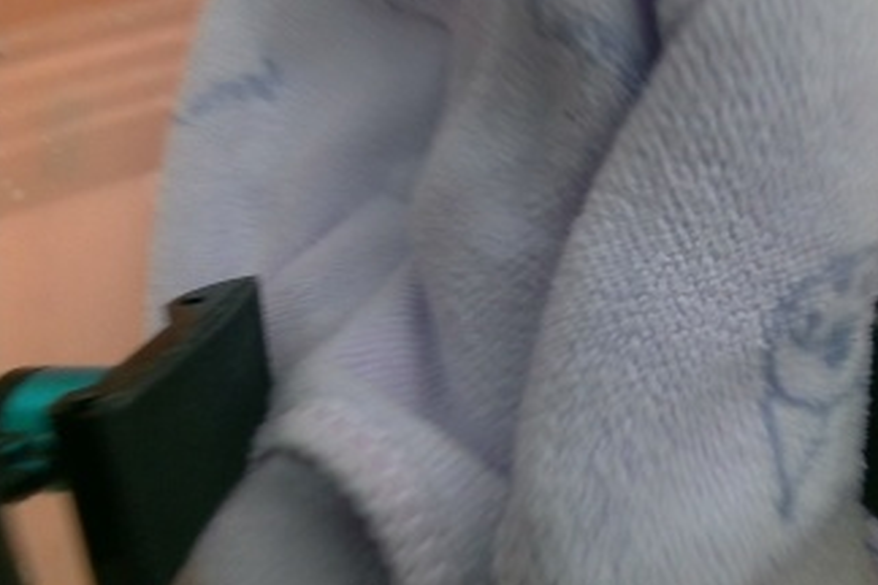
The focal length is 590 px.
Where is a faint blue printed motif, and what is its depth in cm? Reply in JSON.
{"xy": [247, 88], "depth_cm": 12.0}
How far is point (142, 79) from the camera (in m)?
0.201
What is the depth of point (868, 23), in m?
0.062
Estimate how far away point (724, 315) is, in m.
0.065
